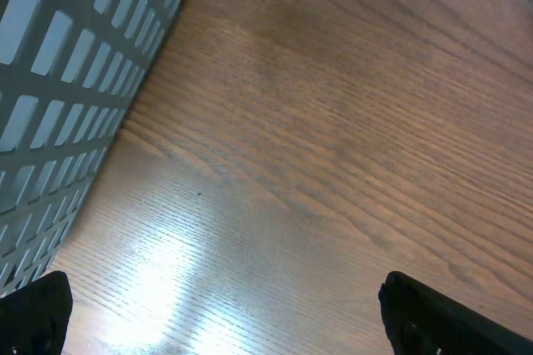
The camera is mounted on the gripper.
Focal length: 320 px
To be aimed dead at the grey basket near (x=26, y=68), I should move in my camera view up.
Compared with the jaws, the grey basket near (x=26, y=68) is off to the left.
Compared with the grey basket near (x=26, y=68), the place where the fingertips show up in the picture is lower.
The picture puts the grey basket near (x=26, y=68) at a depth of 124 millimeters.
